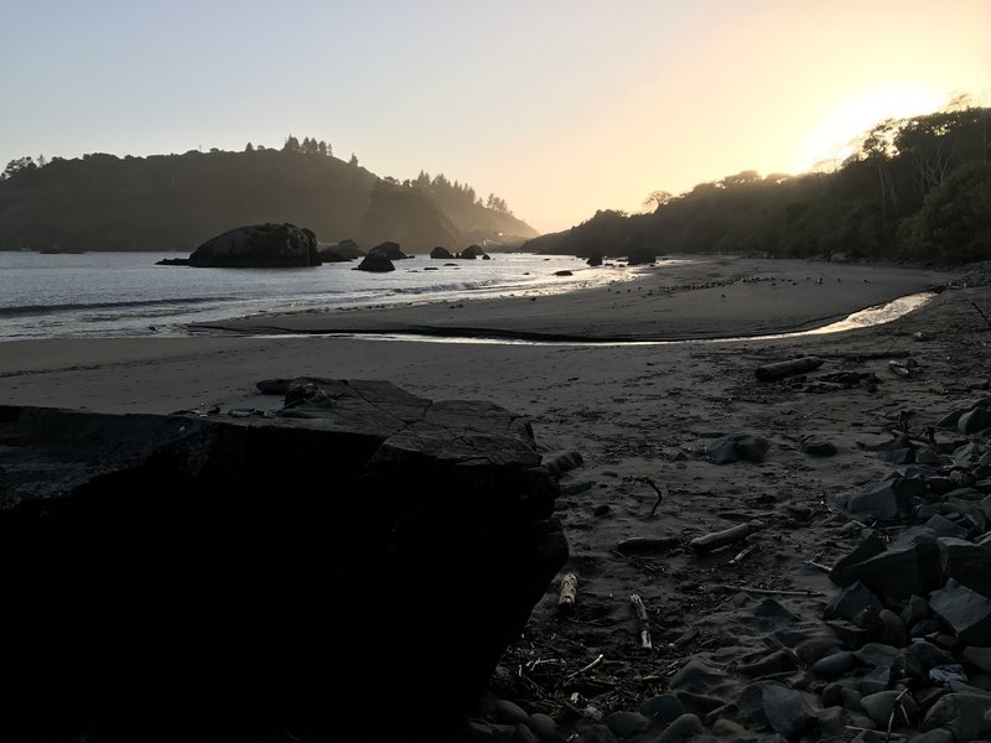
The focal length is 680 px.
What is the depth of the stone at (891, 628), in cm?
302.9
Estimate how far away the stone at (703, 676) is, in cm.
297.3
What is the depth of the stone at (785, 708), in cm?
262.1
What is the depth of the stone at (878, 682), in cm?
272.3
